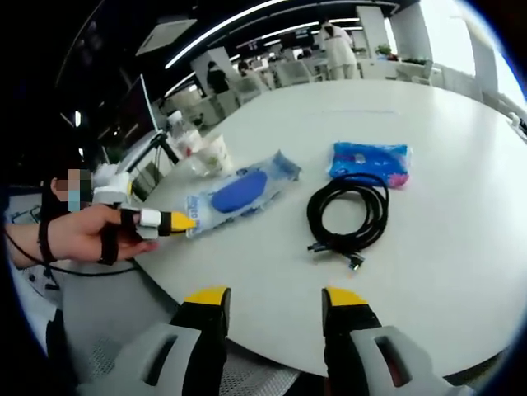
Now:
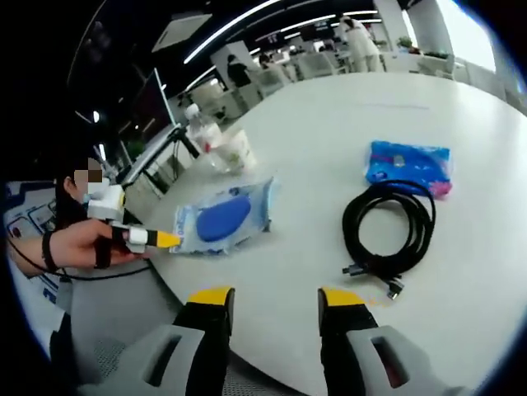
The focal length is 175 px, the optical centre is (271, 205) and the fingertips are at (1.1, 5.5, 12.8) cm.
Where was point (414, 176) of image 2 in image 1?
[374, 170]
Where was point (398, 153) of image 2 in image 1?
[358, 152]
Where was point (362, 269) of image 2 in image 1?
[325, 246]
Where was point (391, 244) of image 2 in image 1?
[350, 225]
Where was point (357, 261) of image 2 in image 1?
[320, 240]
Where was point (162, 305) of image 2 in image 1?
[152, 304]
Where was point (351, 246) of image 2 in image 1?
[315, 229]
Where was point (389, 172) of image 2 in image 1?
[350, 168]
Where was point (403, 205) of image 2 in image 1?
[362, 195]
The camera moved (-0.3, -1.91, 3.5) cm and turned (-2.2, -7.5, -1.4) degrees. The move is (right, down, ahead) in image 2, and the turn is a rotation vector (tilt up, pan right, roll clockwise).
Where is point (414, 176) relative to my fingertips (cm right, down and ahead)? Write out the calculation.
Same point in image 1: (374, 170)
Lens distortion: too large to triangulate
Depth: about 17.4 cm
Right of the camera: about 19.3 cm
Down from the camera: about -4.0 cm
From the fingertips = (right, down, depth) - fingertips = (19.3, -4.0, 17.4) - (1.1, 5.5, 12.8) = (18.2, -9.5, 4.6) cm
If I closed now, would that point be between the fingertips? no
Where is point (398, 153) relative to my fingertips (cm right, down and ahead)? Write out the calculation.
Same point in image 1: (358, 152)
Lens distortion: too large to triangulate
Depth: about 19.4 cm
Right of the camera: about 18.2 cm
Down from the camera: about -7.4 cm
From the fingertips = (right, down, depth) - fingertips = (18.2, -7.4, 19.4) - (1.1, 5.5, 12.8) = (17.1, -12.9, 6.6) cm
If I closed now, would that point be between the fingertips? no
